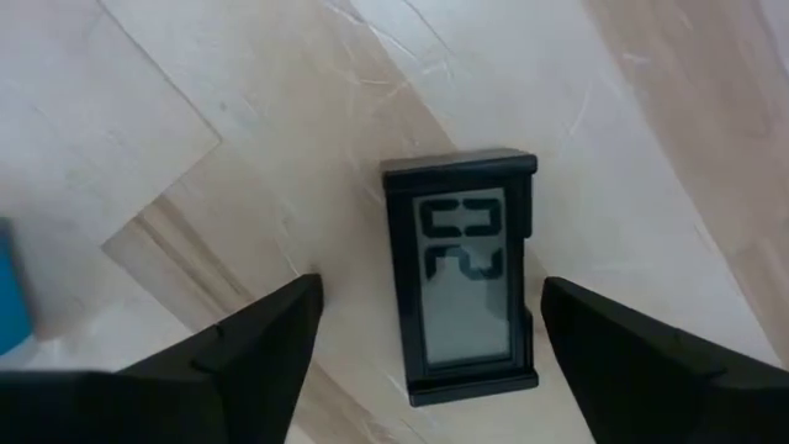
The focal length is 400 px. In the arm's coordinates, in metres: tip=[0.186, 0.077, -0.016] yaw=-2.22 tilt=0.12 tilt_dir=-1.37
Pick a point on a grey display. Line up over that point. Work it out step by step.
Grey display: at (462, 278)
Spot straight below the gripper: (434, 292)
Error right in the image ≈ 0.005 m
Error up in the image ≈ 0.009 m
Image right, in the arm's axes = (cos(yaw), sin(yaw)) = (cos(-2.22), sin(-2.22)) = (-0.605, -0.797)
Image up, in the arm's axes = (-sin(yaw), cos(yaw)) = (0.797, -0.605)
Move = error right * image right + error up * image up = 0.005 * (-0.605, -0.797) + 0.009 * (0.797, -0.605) = (0.004, -0.009) m
Target = tip + move = (0.186, 0.077) + (0.004, -0.009) = (0.190, 0.068) m
Length of the move = sqrt(0.004^2 + (-0.009)^2) = 0.010 m
Lined up already (within 0.02 m)? 0.010 < 0.02, so yes
